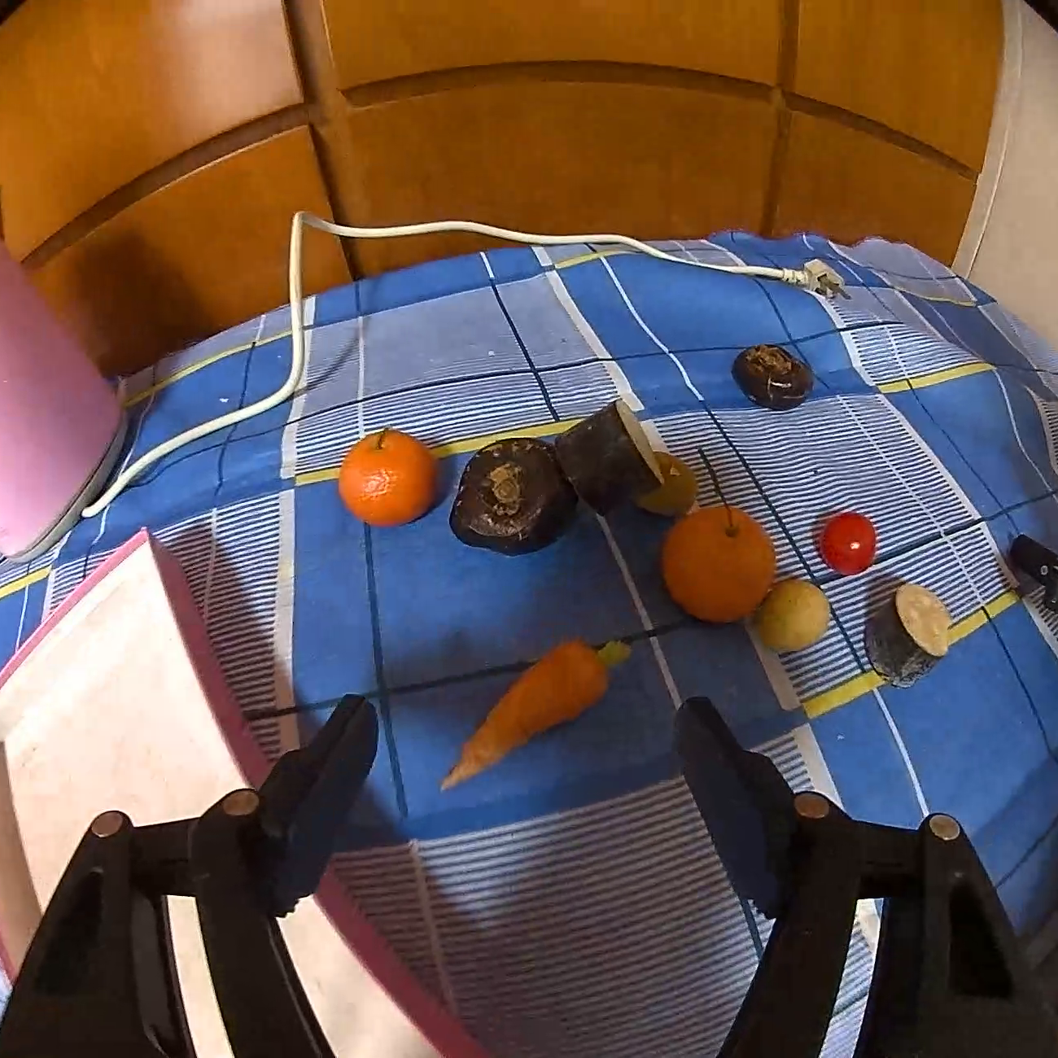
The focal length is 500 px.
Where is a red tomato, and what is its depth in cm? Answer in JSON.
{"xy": [851, 534], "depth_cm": 16.5}
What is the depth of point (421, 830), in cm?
13.5
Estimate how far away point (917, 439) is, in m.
0.219
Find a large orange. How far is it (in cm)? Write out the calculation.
Position in the image: (720, 563)
Edge pixels: (718, 505), (718, 622)
Apparent size = 622 - 505 = 117 px
Real size ~ 3.9 cm
Depth = focal length * real size / apparent size = 500 * 3.9 / 117 = 16.7 cm
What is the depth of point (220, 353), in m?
0.285
